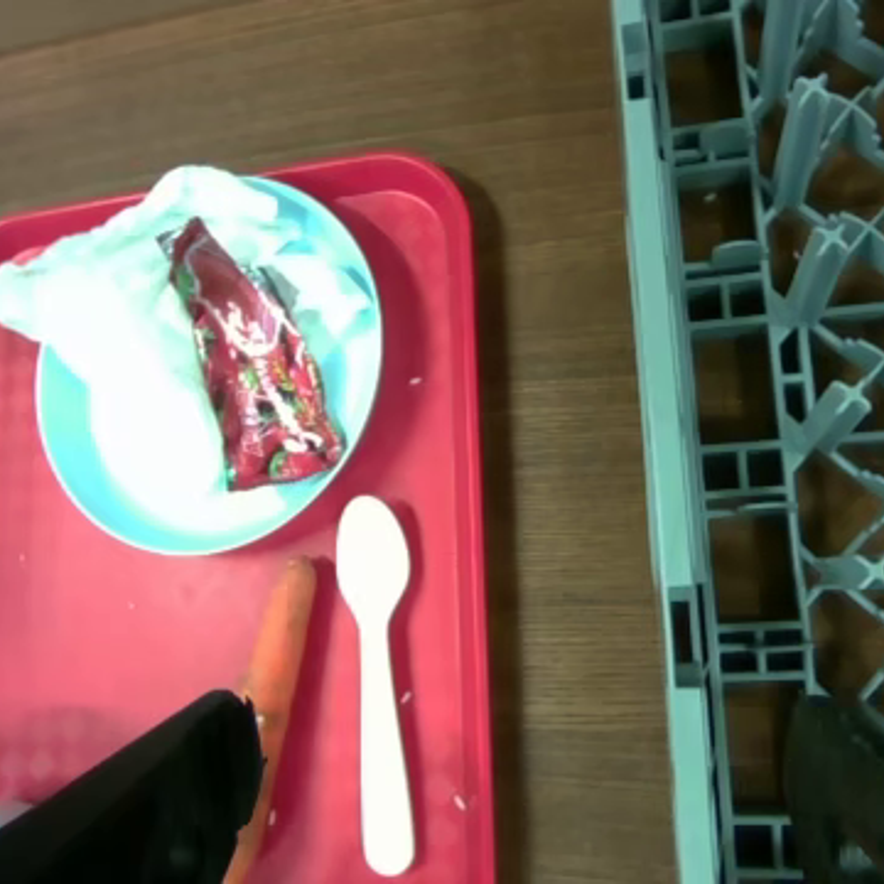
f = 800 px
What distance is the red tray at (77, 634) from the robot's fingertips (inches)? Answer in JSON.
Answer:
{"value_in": 14.6}
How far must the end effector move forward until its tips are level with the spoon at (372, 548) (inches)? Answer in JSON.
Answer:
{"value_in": 9.0}
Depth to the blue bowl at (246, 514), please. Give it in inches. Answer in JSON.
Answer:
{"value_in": 14.7}
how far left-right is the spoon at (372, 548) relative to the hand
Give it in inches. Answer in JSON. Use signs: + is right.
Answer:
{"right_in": -2.6}
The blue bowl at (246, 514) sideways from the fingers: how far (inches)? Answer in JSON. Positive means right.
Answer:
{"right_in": -5.0}
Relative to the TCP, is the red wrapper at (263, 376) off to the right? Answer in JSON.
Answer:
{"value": false}
